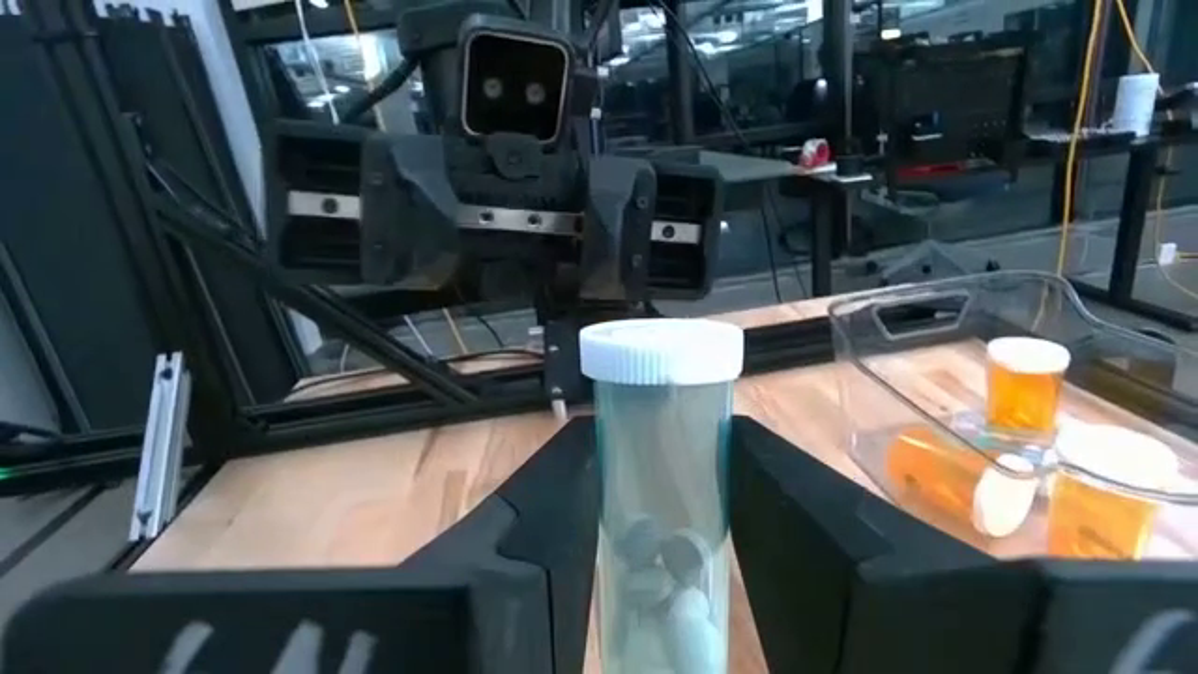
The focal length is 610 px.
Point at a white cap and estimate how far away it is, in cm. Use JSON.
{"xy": [646, 352], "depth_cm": 9.5}
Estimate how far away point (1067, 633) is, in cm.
3.6
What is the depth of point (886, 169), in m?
2.082
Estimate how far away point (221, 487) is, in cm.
49.6
